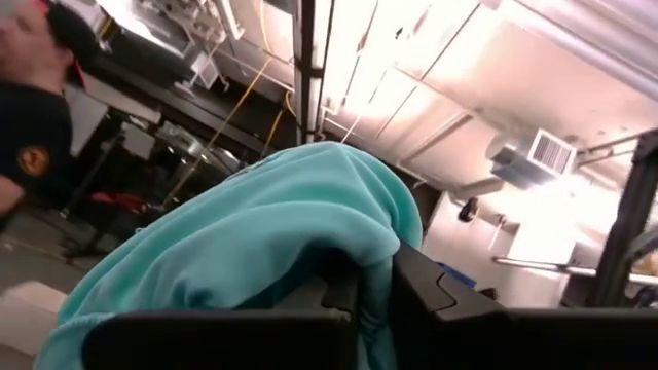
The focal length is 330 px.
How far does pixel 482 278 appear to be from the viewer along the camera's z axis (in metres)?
4.562

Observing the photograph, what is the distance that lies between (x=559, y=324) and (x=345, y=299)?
36mm

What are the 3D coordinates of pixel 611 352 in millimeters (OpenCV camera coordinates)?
(30, 18, 35)

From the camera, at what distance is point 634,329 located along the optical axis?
0.114 ft

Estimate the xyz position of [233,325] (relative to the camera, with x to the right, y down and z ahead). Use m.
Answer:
(-0.010, 0.014, 0.035)

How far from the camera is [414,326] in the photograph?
62 mm

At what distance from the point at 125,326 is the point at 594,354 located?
0.050 m

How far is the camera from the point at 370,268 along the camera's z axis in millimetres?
79

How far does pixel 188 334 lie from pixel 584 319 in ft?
0.139

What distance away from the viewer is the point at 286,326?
1.38 inches

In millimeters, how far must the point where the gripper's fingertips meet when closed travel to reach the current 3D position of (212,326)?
78

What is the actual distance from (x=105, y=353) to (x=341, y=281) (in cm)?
4.3

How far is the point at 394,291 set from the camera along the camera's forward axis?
0.246 feet

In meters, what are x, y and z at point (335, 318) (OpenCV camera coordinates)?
(0.000, 0.014, 0.035)

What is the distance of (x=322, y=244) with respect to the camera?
7.9cm

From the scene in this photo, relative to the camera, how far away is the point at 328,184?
90 mm

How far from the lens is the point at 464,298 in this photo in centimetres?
6.2
